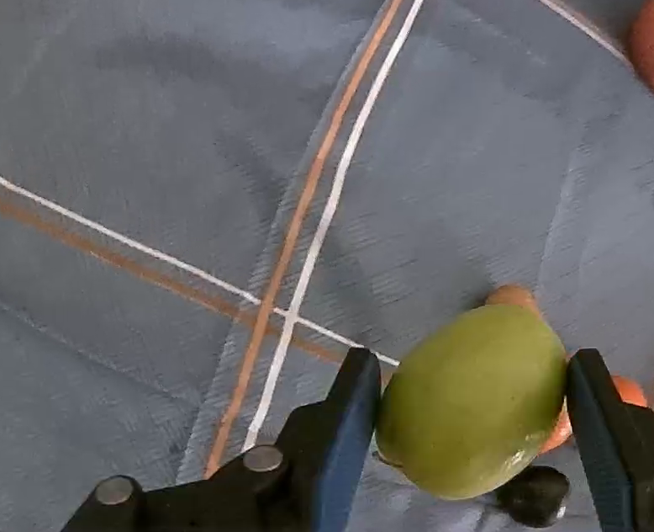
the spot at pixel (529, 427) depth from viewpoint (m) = 0.102
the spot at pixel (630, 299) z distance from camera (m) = 0.229
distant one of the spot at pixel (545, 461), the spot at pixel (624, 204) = spot at pixel (624, 204)
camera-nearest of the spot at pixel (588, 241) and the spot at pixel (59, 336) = spot at pixel (59, 336)
